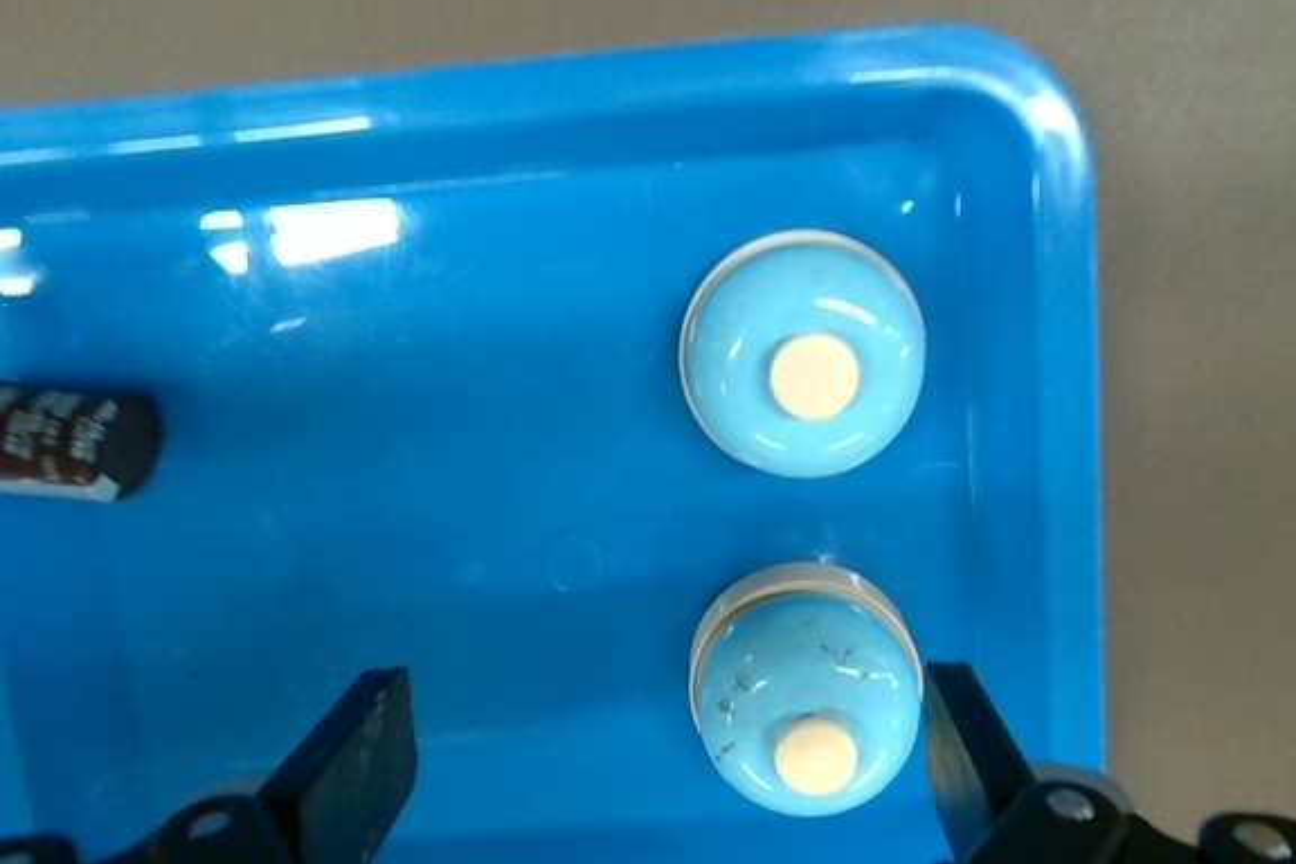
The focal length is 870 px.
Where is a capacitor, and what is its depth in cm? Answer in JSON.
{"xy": [70, 442], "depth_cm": 21.1}
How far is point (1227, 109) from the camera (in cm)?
22.9
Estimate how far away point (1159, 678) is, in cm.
25.2
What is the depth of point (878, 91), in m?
0.200
